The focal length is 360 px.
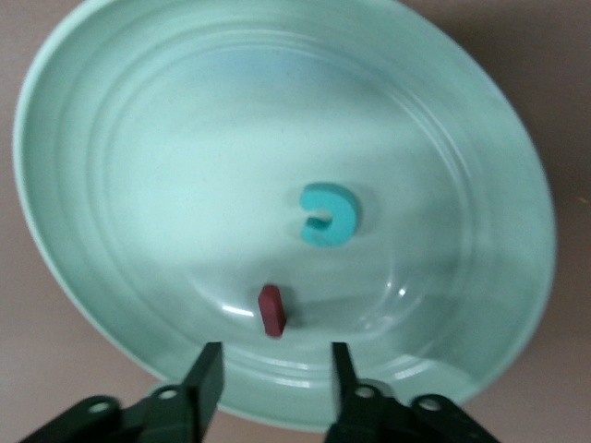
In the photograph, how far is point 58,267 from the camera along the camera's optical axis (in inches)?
6.27

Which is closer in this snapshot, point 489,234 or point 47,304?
point 489,234

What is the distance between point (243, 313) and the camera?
6.84 inches

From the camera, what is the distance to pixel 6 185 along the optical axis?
175 millimetres

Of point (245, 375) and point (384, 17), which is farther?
point (245, 375)

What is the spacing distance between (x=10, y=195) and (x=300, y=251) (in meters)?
0.150

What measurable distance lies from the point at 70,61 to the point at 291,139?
0.074 metres

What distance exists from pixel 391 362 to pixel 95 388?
22.2 cm

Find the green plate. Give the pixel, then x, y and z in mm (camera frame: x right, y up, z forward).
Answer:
(112, 166), at (-75, 24, 142)

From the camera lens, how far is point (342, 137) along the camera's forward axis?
12.0cm

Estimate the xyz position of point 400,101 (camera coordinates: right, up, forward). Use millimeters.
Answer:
(30, 36, 104)

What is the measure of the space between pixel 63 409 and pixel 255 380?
0.681 ft

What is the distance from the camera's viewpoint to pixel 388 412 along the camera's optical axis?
0.110m

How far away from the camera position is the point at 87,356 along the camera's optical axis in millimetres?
239

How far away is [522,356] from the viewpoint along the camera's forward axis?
0.527 feet

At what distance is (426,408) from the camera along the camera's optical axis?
105mm

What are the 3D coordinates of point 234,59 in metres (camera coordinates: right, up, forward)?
(-0.020, 0.052, 0.111)

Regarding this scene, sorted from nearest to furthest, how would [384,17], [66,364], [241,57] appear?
1. [384,17]
2. [241,57]
3. [66,364]
